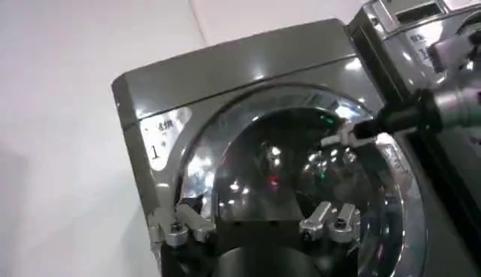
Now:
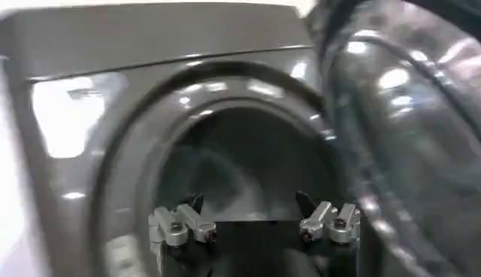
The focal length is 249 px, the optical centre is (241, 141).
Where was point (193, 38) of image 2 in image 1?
[242, 67]
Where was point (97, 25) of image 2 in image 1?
[172, 71]
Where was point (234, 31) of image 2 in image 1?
[276, 55]
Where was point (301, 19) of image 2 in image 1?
[344, 29]
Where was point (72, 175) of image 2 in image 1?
[163, 182]
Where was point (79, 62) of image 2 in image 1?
[162, 101]
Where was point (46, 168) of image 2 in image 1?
[148, 177]
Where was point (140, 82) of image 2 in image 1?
[203, 111]
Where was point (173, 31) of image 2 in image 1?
[226, 64]
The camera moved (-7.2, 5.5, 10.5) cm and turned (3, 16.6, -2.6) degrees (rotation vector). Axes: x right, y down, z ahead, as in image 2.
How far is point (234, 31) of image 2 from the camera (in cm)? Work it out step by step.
Same point in image 1: (276, 55)
Lens distortion: small
With the camera's turn undone = (276, 55) rotated by (-3, -16.6, 2.6) degrees = (207, 69)
Disparity in y = 69 − 31 = 38 px
Pixels from centre = 69 − 141 = -72 px
Depth = (focal length × move down − pixels from centre × move ahead) ÷ disparity = (249 × 5.5 − (-72) × 10.5) ÷ 38 = (1369.5 − (-756)) ÷ 38 = 2125.5 ÷ 38 = 55.9 cm
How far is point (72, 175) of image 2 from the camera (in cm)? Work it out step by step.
Same point in image 1: (163, 182)
Lens distortion: small
With the camera's turn undone = (163, 182) rotated by (-3, -16.6, 2.6) degrees = (69, 197)
Disparity in y = 197 − 175 = 22 px
Pixels from centre = 197 − 141 = 56 px
Depth = (focal length × move down − pixels from centre × move ahead) ÷ disparity = (249 × 5.5 − 56 × 10.5) ÷ 22 = (1369.5 − 588) ÷ 22 = 781.5 ÷ 22 = 35.5 cm
